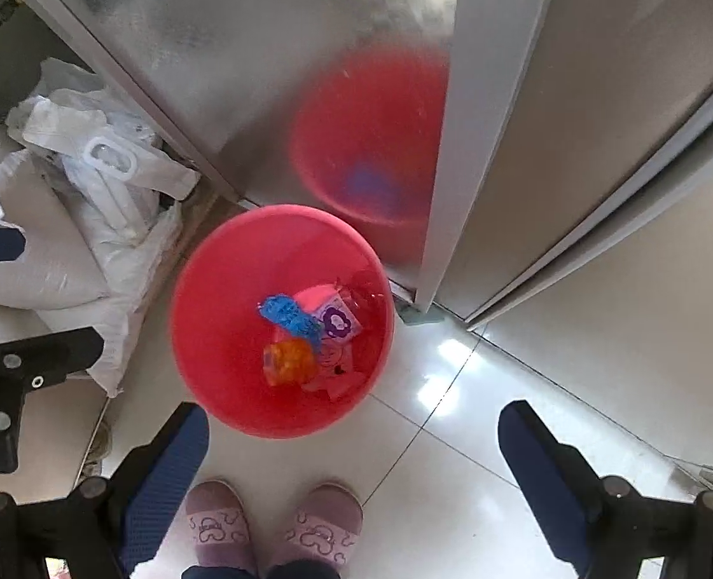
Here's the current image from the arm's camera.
Q: What's the range from the camera to the spot at pixel (439, 562)?
A: 48.0 centimeters.
Q: What's the range from the camera to the spot at pixel (392, 494)?
A: 50.9 centimeters.
Q: What's the range from the camera to the spot at pixel (476, 489)?
A: 49.8 centimeters.
Q: What's the range from the camera to the spot at pixel (546, 508)?
A: 6.5 centimeters.
